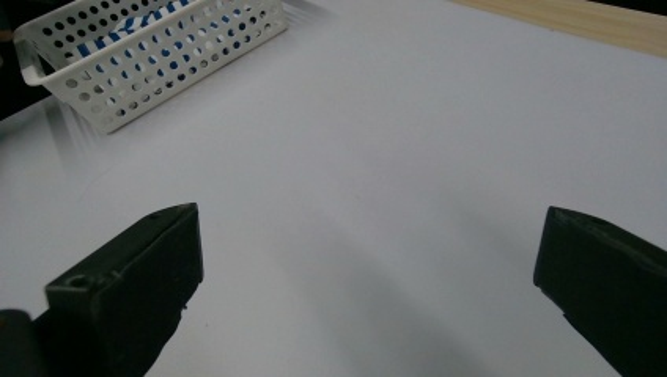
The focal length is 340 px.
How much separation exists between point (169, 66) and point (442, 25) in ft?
0.915

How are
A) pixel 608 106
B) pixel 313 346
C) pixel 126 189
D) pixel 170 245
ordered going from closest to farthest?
pixel 170 245 < pixel 313 346 < pixel 608 106 < pixel 126 189

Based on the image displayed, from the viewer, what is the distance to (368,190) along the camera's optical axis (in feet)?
0.786

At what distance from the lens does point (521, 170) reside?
0.728ft

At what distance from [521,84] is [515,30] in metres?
0.075

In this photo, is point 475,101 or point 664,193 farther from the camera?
point 475,101

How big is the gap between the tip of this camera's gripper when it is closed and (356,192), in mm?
129

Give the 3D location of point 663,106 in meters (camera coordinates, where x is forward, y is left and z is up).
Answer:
(0.227, -0.220, 0.055)

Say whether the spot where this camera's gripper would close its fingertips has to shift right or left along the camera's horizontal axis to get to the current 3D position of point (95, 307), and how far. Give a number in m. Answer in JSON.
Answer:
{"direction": "left", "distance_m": 0.046}

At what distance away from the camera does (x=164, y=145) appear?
12.81 inches

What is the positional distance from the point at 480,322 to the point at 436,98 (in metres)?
0.178

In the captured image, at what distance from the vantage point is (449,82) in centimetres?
28.7

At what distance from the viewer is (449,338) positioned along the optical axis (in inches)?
6.85

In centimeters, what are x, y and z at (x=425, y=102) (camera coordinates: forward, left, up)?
(27.9, -7.6, 7.0)

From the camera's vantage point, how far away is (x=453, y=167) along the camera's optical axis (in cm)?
23.5

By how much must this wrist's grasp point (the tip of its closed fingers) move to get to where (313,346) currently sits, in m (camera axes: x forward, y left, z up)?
(0.075, 0.019, -0.080)

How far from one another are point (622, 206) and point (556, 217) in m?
0.162

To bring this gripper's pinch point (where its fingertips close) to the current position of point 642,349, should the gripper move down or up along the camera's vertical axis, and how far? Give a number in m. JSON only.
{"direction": "down", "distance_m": 0.023}

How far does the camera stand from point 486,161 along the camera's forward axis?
23.3cm

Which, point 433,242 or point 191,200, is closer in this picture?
point 433,242

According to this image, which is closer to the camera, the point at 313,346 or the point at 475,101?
the point at 313,346

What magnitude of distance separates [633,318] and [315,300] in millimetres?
159

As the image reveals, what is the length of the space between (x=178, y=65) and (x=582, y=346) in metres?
0.394

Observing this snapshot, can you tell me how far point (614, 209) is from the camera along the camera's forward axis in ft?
0.634

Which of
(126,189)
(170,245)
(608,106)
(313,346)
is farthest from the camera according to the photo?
(126,189)

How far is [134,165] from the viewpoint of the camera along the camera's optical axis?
31.5cm

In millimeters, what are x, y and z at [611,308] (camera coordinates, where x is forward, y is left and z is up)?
(67, -55, -24)
